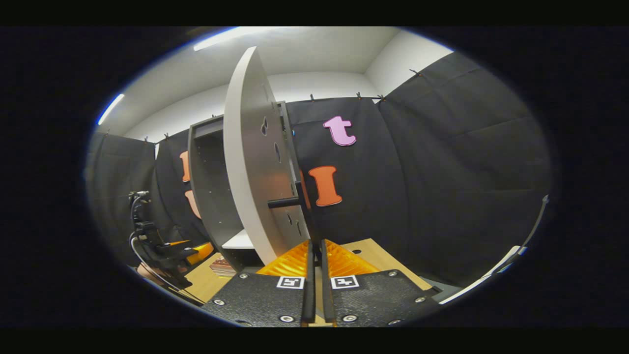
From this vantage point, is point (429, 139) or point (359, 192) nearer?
point (429, 139)

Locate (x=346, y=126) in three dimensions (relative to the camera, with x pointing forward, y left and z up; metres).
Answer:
(1.090, -0.230, 0.467)

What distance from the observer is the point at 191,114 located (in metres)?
0.99

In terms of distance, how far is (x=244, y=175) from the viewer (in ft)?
0.34

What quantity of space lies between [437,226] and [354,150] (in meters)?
0.94

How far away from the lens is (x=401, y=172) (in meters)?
1.12

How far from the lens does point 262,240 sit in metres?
0.11

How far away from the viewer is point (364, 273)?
0.07m

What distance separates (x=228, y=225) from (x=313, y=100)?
3.799 ft

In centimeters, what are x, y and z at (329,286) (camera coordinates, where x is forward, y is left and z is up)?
(6.4, -0.7, -6.3)

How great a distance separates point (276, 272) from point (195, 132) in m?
0.69

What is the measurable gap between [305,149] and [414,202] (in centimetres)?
97.4

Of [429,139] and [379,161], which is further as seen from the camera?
[379,161]

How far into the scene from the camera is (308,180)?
112.7cm

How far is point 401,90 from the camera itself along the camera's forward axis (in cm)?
85.9

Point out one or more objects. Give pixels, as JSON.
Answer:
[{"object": "door", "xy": [251, 162]}]

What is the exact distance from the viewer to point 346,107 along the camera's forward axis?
1.10 metres

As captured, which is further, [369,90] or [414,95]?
[369,90]
